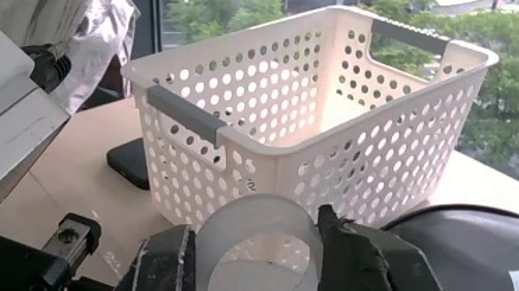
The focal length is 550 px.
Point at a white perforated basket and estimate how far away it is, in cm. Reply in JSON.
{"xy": [282, 107], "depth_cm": 49.4}
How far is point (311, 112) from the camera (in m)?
0.520
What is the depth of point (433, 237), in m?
0.406
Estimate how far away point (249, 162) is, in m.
0.311
